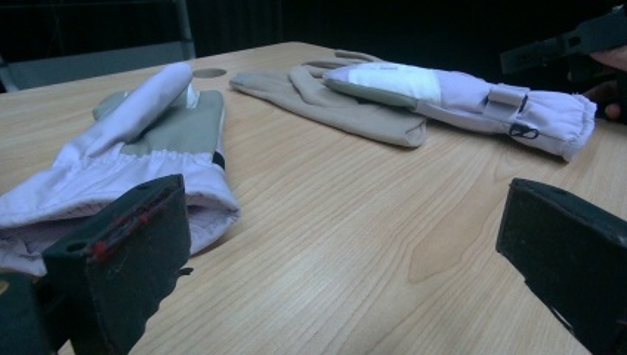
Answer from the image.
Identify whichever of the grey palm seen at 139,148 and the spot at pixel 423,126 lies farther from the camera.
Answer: That would be the spot at pixel 423,126.
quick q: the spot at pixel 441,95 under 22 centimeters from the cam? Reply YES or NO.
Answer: NO.
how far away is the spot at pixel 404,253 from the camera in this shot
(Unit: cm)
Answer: 17.6 centimeters.
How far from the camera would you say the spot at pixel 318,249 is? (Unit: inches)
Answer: 7.0 inches, roughly.
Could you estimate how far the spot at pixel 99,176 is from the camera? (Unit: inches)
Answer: Roughly 6.7 inches.
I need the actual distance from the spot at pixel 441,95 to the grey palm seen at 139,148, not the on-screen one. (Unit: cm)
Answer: 25.1 centimeters
